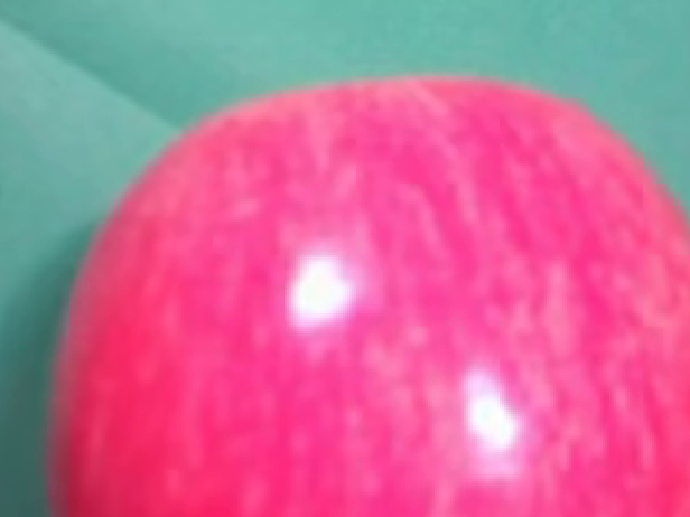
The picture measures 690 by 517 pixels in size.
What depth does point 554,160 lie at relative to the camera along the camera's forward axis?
10.0 cm

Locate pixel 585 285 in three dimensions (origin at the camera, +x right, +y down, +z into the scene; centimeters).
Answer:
(2.0, 0.2, 9.4)

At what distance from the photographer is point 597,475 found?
0.296 feet

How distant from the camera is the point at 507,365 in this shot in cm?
9.0

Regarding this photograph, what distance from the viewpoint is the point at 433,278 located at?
0.093m

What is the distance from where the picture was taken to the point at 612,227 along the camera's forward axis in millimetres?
97

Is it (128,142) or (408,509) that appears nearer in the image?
(408,509)

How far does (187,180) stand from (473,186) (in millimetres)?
30

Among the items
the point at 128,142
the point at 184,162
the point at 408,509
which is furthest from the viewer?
the point at 128,142

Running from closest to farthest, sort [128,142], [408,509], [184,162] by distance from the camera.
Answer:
[408,509] < [184,162] < [128,142]

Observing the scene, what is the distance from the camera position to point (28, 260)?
0.168 metres

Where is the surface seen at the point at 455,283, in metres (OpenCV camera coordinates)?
(0.009, 0.002, 0.093)

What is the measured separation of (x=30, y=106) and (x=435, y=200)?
0.094 metres

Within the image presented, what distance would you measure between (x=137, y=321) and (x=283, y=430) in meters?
0.019

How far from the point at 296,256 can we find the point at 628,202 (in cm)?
3.1

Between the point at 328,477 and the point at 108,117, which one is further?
the point at 108,117

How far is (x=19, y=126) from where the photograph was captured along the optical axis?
0.168 metres

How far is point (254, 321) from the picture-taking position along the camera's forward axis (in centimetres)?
9.5

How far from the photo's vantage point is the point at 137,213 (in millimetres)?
112

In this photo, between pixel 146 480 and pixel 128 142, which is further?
pixel 128 142

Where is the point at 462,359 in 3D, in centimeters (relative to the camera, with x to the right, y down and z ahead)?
(0.9, 0.8, 9.1)

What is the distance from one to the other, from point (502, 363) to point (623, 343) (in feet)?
0.036

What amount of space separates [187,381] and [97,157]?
0.080 m
